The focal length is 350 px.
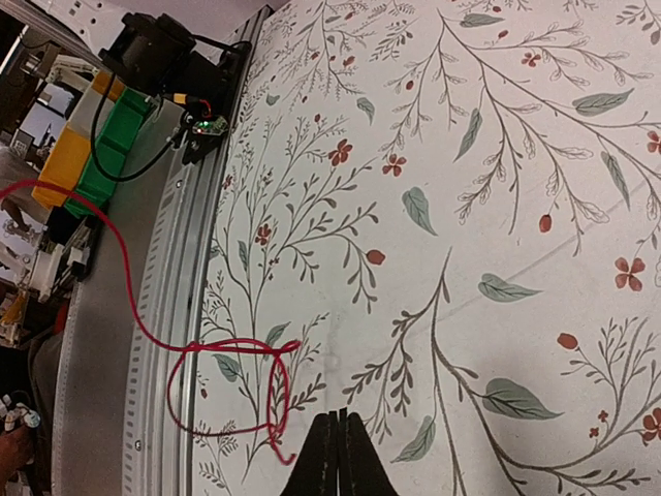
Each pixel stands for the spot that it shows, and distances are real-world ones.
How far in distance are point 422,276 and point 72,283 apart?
781 mm

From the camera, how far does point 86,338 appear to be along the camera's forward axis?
0.446 m

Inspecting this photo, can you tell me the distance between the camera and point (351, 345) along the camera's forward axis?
0.167 m

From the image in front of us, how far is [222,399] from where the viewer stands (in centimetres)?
20.9

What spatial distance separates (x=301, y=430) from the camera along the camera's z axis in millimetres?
165

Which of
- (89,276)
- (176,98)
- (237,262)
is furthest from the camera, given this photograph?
(89,276)

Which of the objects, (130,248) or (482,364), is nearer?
(482,364)

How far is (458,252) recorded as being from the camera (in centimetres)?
15.1

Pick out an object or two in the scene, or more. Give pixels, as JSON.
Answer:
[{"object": "cables", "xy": [277, 393]}]

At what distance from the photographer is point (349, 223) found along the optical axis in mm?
197

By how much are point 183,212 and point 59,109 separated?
144.56 inches

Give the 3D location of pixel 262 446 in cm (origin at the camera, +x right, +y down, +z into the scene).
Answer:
(-3.9, 11.4, 17.5)

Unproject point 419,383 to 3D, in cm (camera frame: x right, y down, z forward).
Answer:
(3.7, 5.9, 13.9)

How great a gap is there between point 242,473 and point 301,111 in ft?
0.876

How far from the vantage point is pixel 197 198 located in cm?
33.2

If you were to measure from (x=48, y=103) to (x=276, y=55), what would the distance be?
3725 mm

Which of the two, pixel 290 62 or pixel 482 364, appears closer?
pixel 482 364

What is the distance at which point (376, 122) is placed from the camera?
0.214 metres
